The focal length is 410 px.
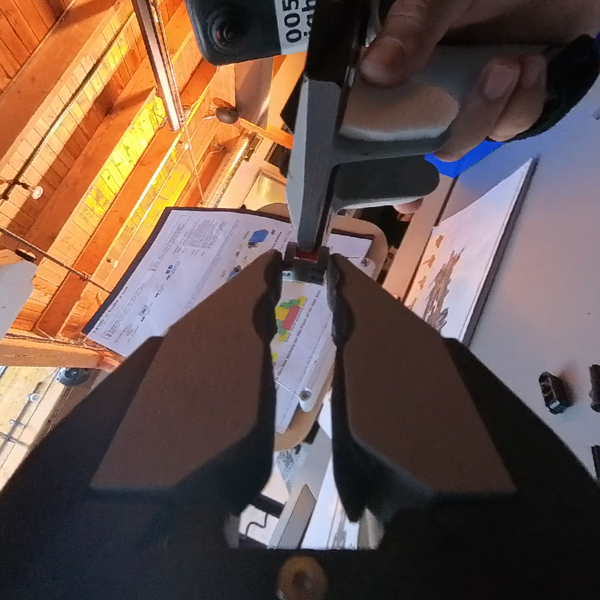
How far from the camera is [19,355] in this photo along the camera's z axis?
4121mm

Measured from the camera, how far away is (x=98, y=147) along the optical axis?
456.4cm

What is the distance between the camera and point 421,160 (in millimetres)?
190

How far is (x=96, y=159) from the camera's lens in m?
4.533

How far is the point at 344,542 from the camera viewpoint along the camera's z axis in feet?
1.081

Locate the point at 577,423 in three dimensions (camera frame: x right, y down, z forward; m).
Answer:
(0.132, 0.059, 0.195)

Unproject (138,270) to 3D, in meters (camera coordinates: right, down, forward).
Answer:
(-0.294, -0.054, 0.756)

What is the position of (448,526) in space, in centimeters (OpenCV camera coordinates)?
(2.2, 3.3, 6.0)

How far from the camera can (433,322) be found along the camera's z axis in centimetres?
41.3

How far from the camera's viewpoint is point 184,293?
64.7cm

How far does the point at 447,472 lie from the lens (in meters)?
0.066

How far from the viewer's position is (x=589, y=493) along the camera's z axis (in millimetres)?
63
